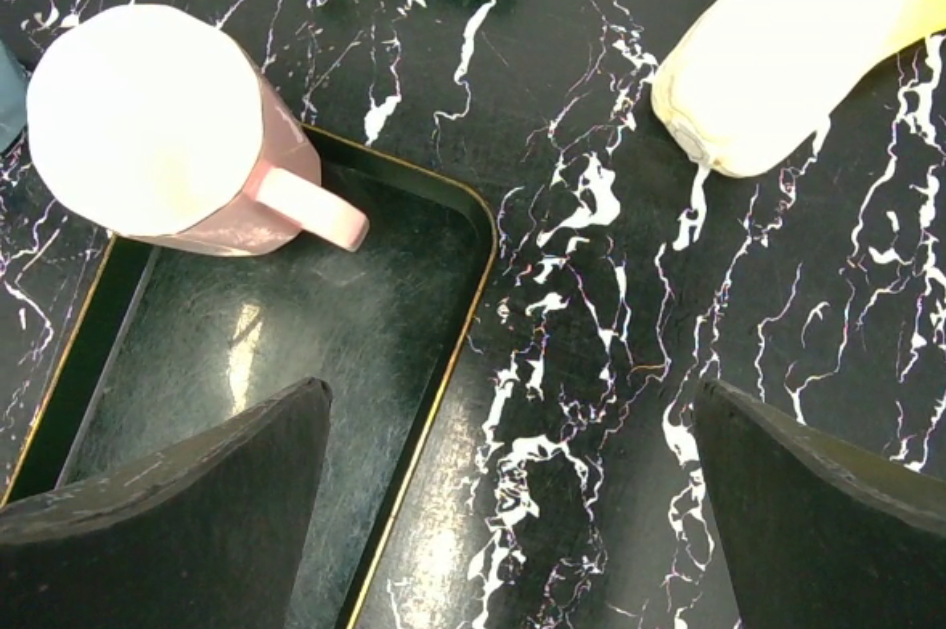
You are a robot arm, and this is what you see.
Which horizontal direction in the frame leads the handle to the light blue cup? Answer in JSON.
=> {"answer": "left"}
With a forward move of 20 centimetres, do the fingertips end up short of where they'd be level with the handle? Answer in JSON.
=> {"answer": false}
